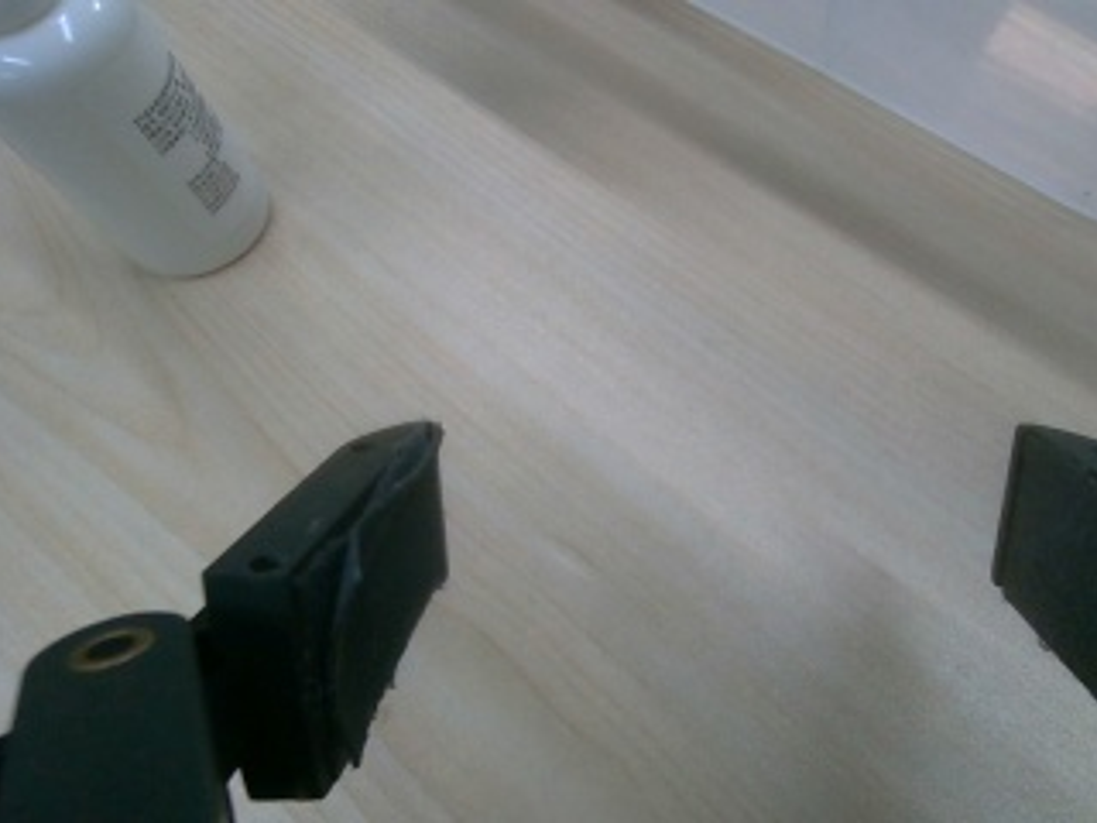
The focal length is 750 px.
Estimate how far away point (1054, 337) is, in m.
0.146
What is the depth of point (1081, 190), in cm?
15.9
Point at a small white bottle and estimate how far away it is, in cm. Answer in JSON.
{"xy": [63, 70], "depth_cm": 11.1}
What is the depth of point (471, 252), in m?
0.156
